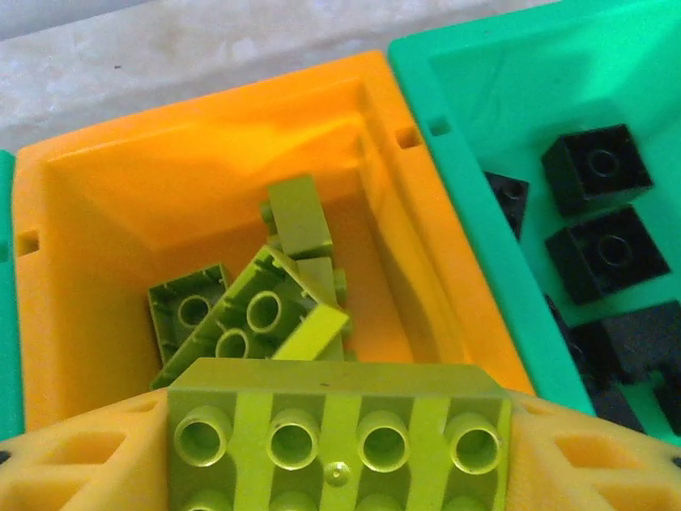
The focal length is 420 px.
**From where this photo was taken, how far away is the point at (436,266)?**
About 4.5 in from the camera.

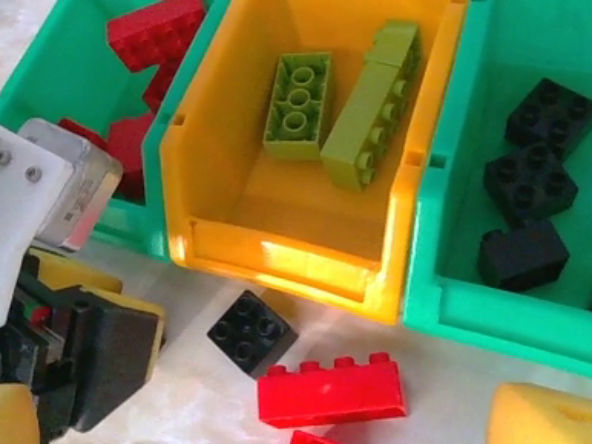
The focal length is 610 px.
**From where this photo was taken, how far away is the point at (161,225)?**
About 12.0 in from the camera.

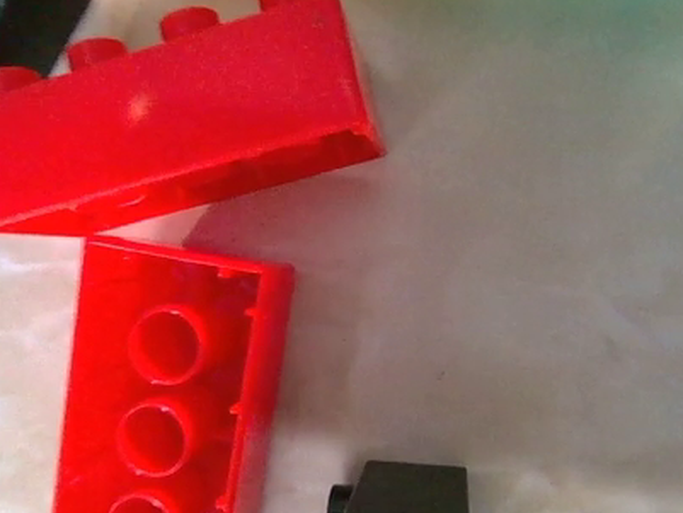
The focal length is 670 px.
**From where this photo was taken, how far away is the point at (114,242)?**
About 4.3 in from the camera.

